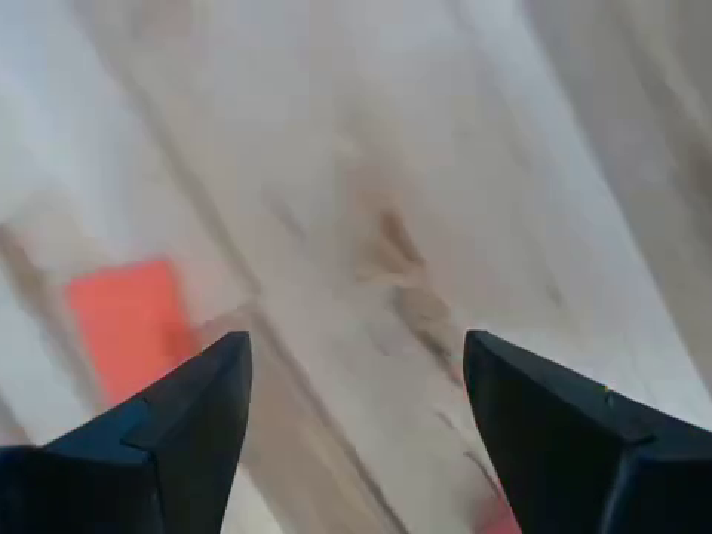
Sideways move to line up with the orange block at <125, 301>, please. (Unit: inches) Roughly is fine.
Left by 3 in.
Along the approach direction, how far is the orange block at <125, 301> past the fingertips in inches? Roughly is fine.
Approx. 2 in.
